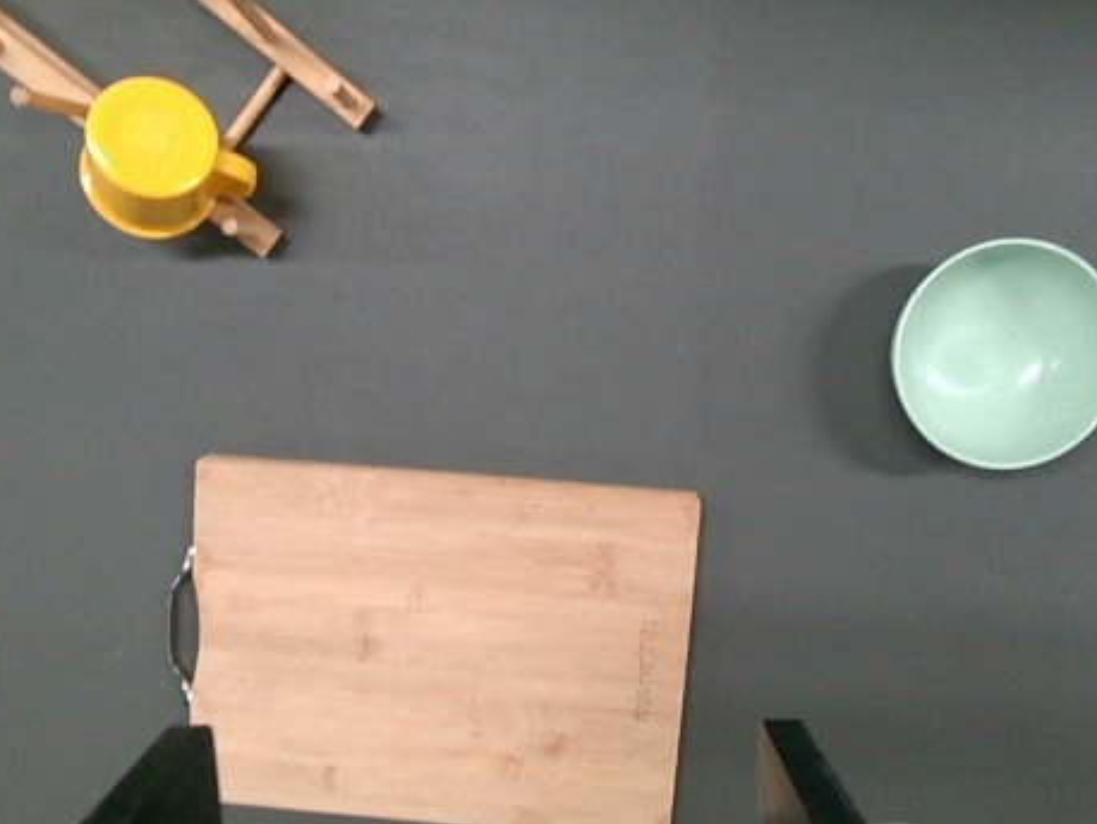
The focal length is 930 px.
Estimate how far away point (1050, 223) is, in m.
0.583
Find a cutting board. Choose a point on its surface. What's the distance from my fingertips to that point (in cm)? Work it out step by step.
Where the fingertips would meet: at (492, 782), depth ~ 16.4 cm
Cutting board: at (434, 647), depth ~ 61.7 cm
Forward = object depth - fingertip depth = 61.7 - 16.4 = 45.3 cm
Right of the fingertips ~ -6.7 cm
Down from the fingertips ~ 8.1 cm
Total distance = sqrt(forward**2 + right**2 + down**2) = sqrt(45.3**2 + (-6.7)**2 + 8.1**2) = 46.5 cm
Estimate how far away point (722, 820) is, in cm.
63.4
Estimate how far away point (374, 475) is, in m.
0.606
